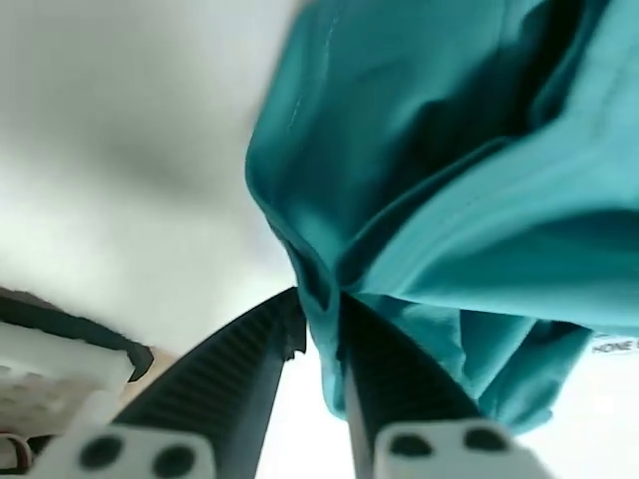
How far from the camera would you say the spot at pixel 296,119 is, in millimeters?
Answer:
134 millimeters
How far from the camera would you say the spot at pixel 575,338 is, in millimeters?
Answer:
168 millimeters
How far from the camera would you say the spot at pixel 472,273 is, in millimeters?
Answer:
150 millimeters
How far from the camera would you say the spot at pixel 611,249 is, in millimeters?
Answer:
150 millimeters
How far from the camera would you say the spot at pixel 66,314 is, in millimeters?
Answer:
172 millimeters
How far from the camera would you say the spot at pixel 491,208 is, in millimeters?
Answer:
142 millimeters
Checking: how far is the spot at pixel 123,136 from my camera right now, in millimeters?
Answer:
142 millimeters
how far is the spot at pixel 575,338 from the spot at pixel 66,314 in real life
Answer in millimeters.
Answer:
191 millimeters
